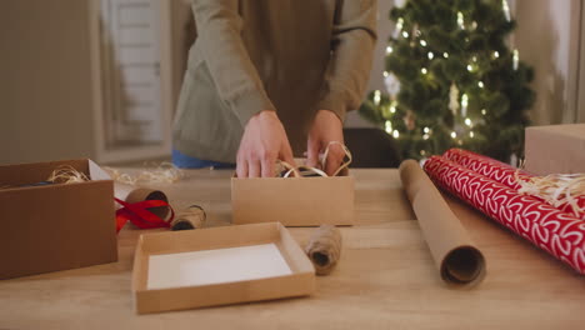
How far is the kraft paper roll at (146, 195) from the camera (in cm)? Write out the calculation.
Endpoints: (114, 186), (170, 211)
Actual span ≈ 10.6 cm
Span in pixels = sqrt((170 - 114)^2 + (211 - 186)^2) = 61 px
Focal length ≈ 550 px
Depth = focal length * actual span / span in pixels = 550 * 10.6 / 61 = 95.6 cm
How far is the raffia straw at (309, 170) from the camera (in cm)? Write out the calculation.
Endpoints: (278, 176), (349, 150)
Actual span ≈ 14.2 cm
Span in pixels = sqrt((349 - 278)^2 + (176 - 150)^2) = 76 px
Depth = focal length * actual span / span in pixels = 550 * 14.2 / 76 = 102.8 cm
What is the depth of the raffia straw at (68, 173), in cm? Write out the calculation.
Endpoints: (46, 180), (90, 179)
Actual span ≈ 6.9 cm
Span in pixels = sqrt((90 - 46)^2 + (180 - 179)^2) = 44 px
Depth = focal length * actual span / span in pixels = 550 * 6.9 / 44 = 86.2 cm
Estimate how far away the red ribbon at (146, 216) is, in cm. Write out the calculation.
Endpoints: (115, 215), (173, 214)
Actual span ≈ 9.6 cm
Span in pixels = sqrt((173 - 115)^2 + (215 - 214)^2) = 58 px
Depth = focal length * actual span / span in pixels = 550 * 9.6 / 58 = 91.0 cm
